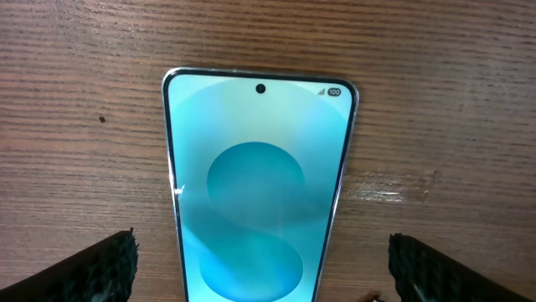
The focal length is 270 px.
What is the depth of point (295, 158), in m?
0.109
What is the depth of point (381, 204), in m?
0.130
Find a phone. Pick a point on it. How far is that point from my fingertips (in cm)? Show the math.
Where the fingertips would meet: pixel (265, 248), depth: about 9.5 cm
Phone: pixel (260, 125), depth: about 10.2 cm
Ahead = object depth - fingertip depth = 10.2 - 9.5 = 0.7 cm
Right of the fingertips: about -0.2 cm
Down from the fingertips: about -4.4 cm
Distance = sqrt(ahead^2 + right^2 + down^2) = sqrt(0.7^2 + (-0.2)^2 + (-4.4)^2) = 4.5 cm
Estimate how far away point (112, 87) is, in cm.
10.4
